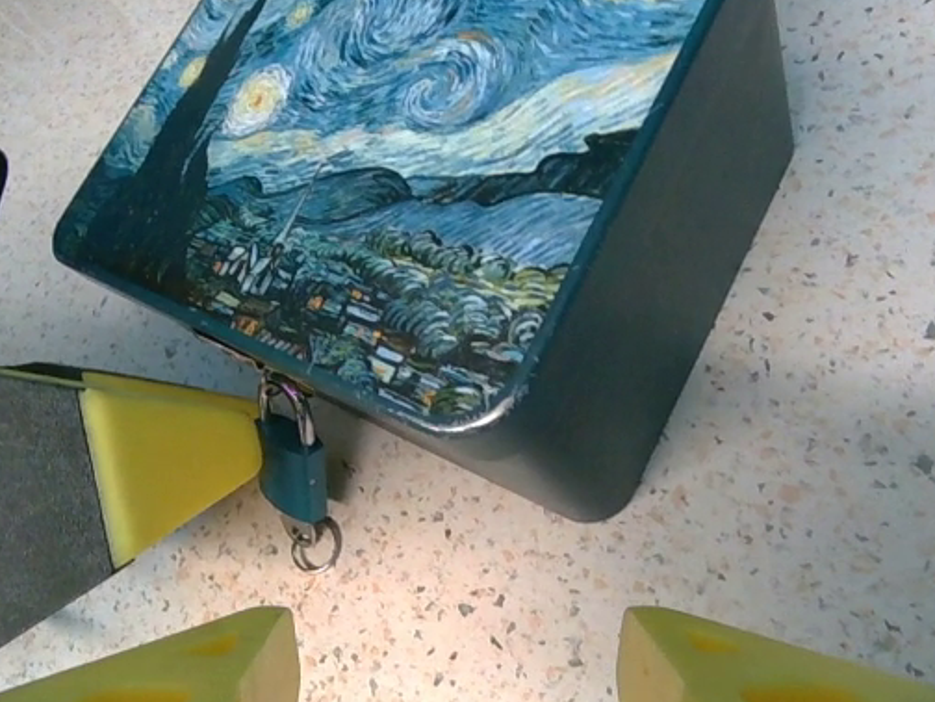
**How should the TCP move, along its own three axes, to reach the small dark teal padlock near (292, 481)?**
Left 1.7 inches, down 1.7 inches, forward 3.8 inches

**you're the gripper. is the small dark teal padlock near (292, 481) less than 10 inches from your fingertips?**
Yes

